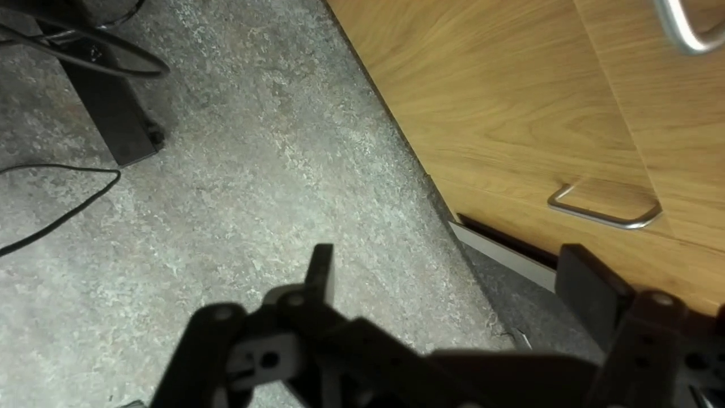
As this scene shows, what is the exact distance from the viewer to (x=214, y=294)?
818 millimetres

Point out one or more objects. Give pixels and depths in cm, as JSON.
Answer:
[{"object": "metal handle", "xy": [681, 28], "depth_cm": 20.4}]

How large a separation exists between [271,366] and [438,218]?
0.792 metres

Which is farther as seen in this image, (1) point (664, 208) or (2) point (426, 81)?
(2) point (426, 81)

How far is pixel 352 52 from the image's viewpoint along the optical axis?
2.598 feet

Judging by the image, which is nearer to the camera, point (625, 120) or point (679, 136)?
point (679, 136)

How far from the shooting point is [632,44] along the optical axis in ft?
0.823

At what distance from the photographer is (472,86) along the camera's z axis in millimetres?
455

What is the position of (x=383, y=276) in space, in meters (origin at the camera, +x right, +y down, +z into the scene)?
(0.040, 0.154, 0.884)

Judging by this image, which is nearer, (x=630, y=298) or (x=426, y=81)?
(x=630, y=298)

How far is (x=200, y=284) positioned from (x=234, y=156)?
0.848ft

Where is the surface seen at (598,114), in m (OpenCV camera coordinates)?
(0.177, -0.069, 0.315)

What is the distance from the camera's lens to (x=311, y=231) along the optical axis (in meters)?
0.833

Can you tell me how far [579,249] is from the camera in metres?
0.148

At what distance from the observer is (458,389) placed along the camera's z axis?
2.94 inches

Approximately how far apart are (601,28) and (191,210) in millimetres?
712

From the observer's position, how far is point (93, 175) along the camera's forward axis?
2.422 feet
